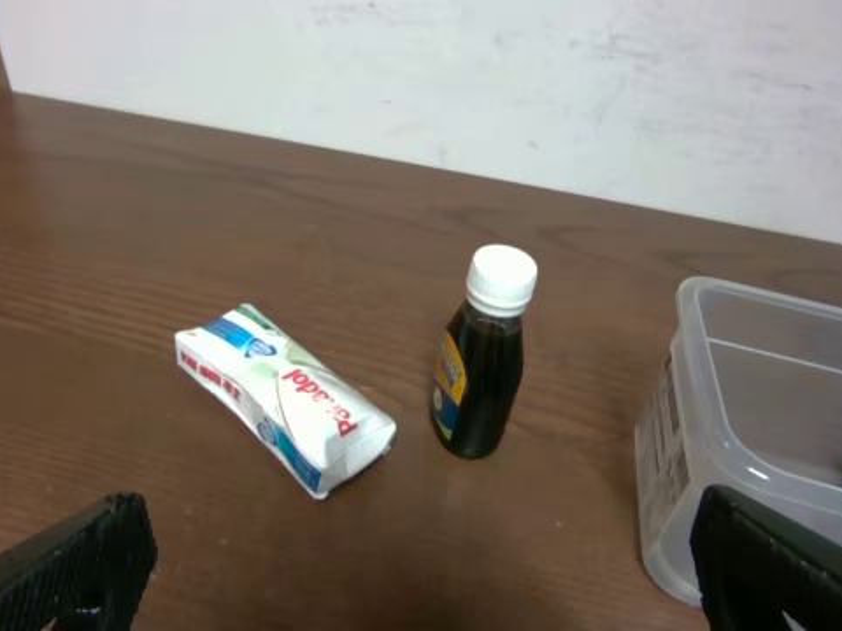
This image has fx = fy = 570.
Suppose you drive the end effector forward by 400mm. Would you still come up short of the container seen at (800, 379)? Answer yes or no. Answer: No.
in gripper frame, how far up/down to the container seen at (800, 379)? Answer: Down by 87mm.
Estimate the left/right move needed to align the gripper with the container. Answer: Right by 206mm.
